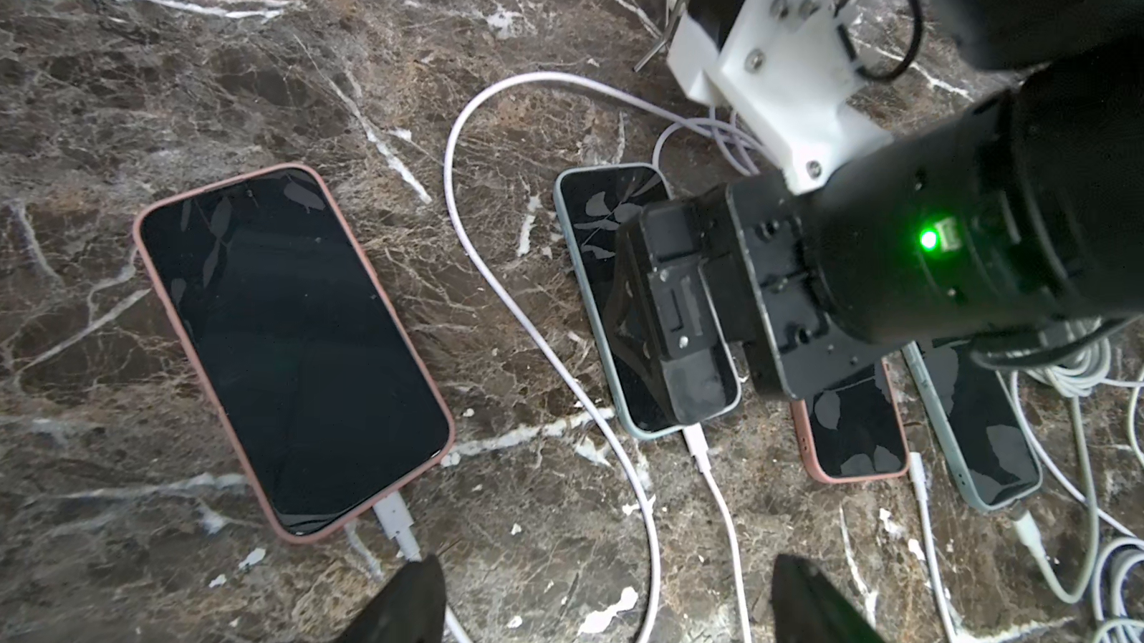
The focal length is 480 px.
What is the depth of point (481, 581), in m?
0.20
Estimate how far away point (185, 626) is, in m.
0.17
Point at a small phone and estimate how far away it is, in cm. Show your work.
Position in the image: (324, 395)
Edges: (217, 182), (376, 500)
Size in pixels = √((376 − 217)² + (500 − 182)²) = 356 px
True size ≈ 15.0 cm
Depth = focal length × true size ÷ size in pixels = 480 × 15.0 ÷ 356 = 20.2 cm
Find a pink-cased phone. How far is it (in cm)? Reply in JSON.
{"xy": [296, 538], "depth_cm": 18.2}
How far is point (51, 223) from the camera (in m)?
0.20
